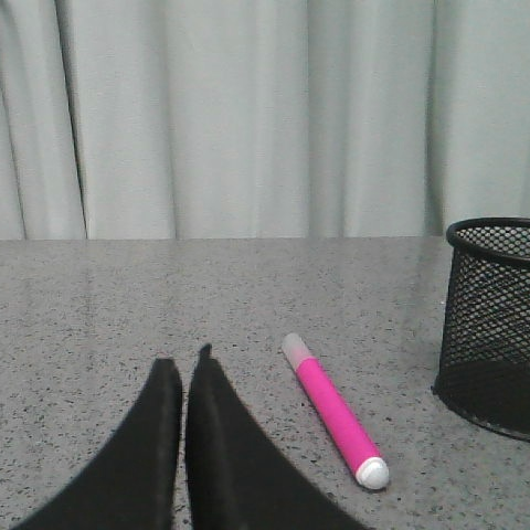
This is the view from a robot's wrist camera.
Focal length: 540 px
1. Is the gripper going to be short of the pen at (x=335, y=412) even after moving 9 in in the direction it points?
nope
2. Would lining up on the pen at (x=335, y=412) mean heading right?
yep
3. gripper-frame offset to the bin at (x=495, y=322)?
right: 6.3 in, down: 2.5 in and forward: 5.8 in
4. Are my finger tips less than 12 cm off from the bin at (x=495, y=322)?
nope
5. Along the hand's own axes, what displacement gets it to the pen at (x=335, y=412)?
right: 3.1 in, down: 4.3 in and forward: 5.4 in
